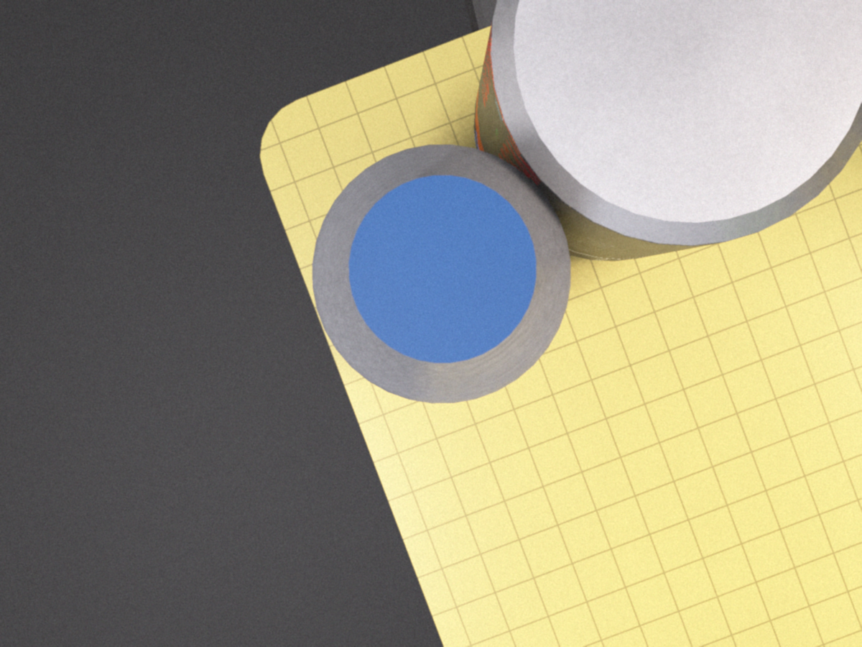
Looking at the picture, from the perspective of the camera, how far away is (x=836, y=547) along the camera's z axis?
0.335 m

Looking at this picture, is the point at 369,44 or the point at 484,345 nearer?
the point at 484,345

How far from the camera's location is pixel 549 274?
224mm

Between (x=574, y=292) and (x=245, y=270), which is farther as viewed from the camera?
(x=245, y=270)

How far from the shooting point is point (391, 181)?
8.70 inches

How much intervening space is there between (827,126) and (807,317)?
12.0 centimetres

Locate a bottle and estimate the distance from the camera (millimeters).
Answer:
(441, 274), 193 millimeters

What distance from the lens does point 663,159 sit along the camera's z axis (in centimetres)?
22.3

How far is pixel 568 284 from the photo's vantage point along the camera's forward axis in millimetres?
234

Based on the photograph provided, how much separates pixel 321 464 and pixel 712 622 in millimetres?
845

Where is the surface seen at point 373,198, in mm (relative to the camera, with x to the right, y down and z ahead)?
(-10, -23, 220)

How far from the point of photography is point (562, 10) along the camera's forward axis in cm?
22.2

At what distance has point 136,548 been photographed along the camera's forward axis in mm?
1161

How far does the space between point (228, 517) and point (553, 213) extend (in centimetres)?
97.4

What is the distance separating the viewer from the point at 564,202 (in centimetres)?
22.8

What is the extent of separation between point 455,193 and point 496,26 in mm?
49

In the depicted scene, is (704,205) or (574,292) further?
(574,292)

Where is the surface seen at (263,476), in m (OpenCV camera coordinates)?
(-0.160, 0.147, 1.159)
